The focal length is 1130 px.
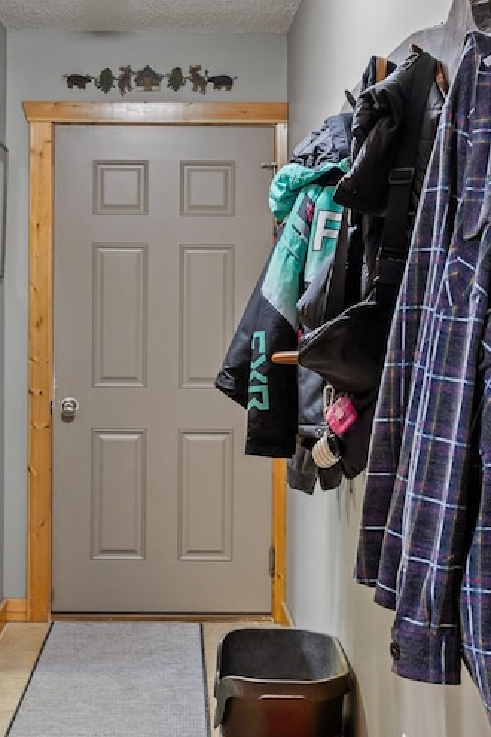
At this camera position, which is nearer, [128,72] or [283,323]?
[283,323]

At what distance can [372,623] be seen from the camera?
8.81 ft

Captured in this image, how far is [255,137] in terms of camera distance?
15.0 ft

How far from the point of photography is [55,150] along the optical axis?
14.8ft

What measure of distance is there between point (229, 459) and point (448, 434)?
10.5 ft

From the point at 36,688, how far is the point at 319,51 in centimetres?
226

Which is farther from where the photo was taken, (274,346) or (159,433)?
(159,433)

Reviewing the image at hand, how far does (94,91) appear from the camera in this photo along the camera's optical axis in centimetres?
448

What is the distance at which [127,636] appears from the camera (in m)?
4.36

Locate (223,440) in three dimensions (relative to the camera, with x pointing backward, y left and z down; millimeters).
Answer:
(-4620, 90, 290)

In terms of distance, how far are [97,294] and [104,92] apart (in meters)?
0.82

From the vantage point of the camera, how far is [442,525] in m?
1.44

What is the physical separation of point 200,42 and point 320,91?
1.15 metres

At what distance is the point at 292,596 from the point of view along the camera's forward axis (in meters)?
4.29

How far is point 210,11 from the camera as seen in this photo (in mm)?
4178

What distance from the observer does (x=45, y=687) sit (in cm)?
376

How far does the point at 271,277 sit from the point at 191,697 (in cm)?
166

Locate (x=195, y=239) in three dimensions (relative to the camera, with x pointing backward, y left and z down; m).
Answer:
(-4.57, 0.20, -0.52)

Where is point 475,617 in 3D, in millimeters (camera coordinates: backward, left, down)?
(-1426, -279, 303)

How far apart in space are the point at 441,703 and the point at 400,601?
618mm
